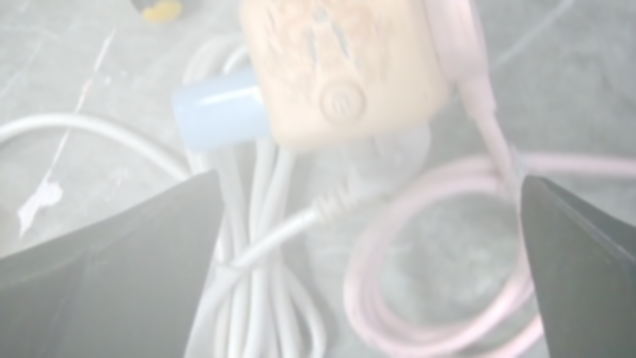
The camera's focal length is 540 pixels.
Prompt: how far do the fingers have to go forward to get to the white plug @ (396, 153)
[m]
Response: That'd be 0.039 m.

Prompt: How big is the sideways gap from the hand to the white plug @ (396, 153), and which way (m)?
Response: 0.007 m to the right or so.

